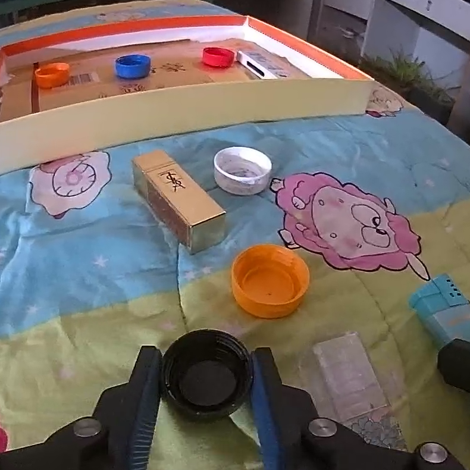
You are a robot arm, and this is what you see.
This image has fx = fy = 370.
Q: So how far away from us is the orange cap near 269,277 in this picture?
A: 14.9 centimeters
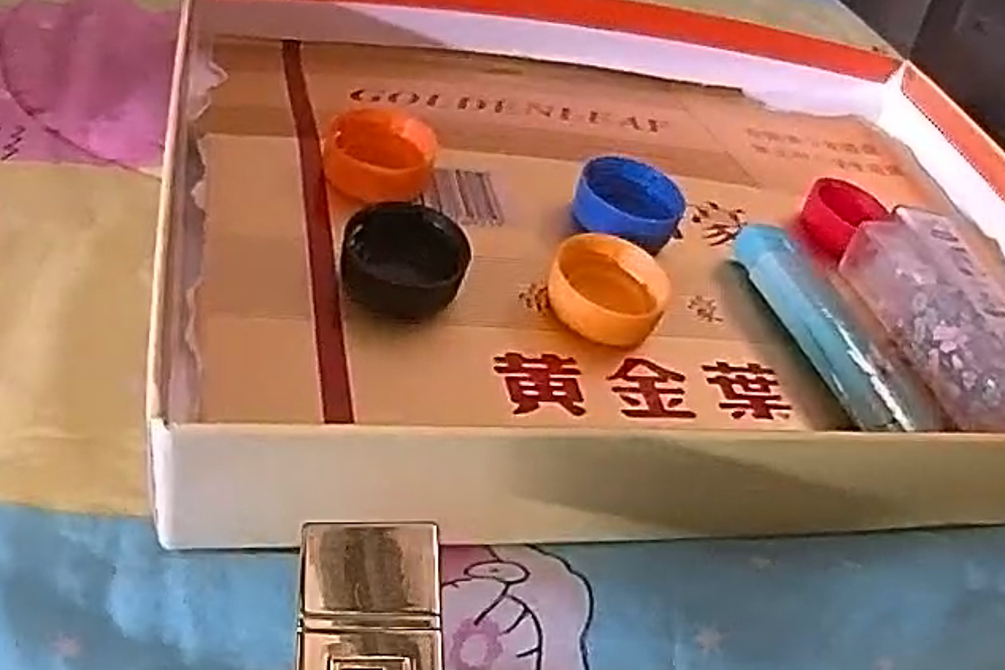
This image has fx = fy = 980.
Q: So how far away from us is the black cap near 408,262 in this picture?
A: 22.9 centimeters
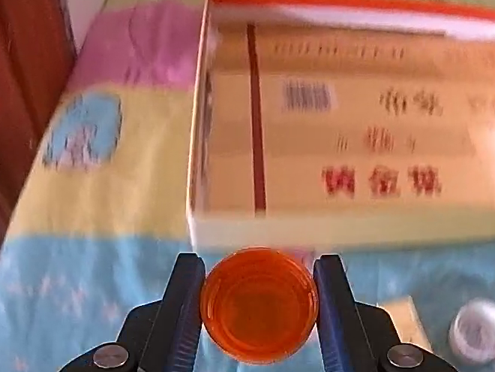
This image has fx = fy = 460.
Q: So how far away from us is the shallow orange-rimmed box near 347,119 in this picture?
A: 30.7 centimeters
